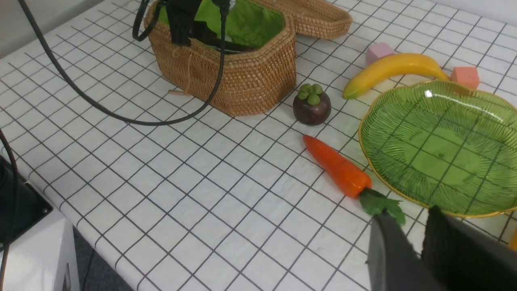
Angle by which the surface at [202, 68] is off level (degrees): 89°
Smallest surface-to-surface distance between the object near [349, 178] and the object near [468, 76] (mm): 248 mm
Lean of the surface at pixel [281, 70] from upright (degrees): 1°
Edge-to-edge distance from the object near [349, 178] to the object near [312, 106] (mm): 29 mm
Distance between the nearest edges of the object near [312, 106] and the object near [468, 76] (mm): 214 mm
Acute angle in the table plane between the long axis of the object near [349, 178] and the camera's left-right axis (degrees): 56°
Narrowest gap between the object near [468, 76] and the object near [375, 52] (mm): 105 mm
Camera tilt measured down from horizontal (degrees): 51°
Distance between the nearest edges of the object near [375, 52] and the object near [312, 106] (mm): 152 mm
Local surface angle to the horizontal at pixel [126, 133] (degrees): 0°
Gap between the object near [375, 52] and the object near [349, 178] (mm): 215 mm
